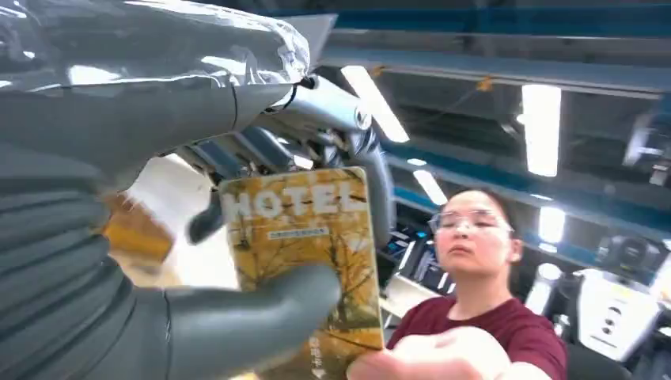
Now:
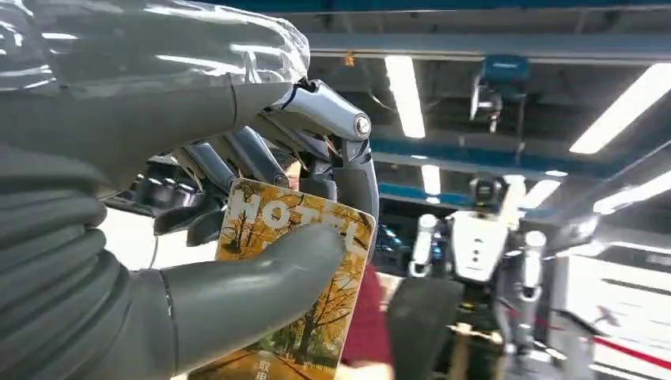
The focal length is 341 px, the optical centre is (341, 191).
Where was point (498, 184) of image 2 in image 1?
[653, 249]
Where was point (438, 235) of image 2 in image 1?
[560, 291]
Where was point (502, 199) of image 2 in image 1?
[657, 268]
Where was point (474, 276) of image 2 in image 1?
[602, 351]
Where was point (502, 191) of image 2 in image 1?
[659, 258]
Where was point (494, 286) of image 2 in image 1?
[629, 370]
